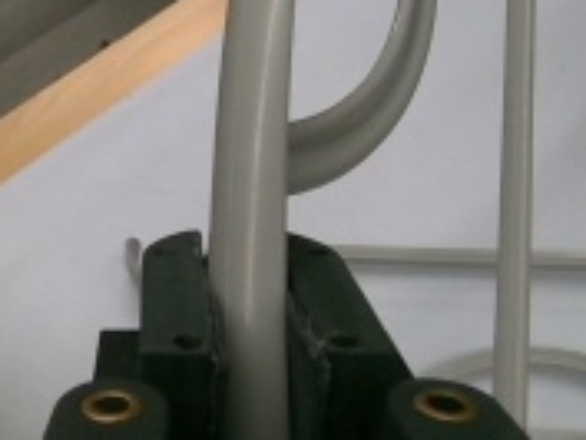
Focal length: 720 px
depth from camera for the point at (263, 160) about 9.2 cm
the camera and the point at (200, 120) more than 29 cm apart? yes
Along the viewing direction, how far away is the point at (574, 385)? about 33.6 cm
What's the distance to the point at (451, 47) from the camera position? about 51.2 cm
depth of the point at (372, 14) about 54.8 cm
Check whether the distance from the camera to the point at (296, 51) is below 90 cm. yes
